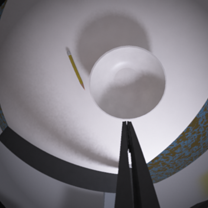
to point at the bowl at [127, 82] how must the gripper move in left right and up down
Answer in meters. right 0.013; up 0.014
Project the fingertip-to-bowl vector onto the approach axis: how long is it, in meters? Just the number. 0.133
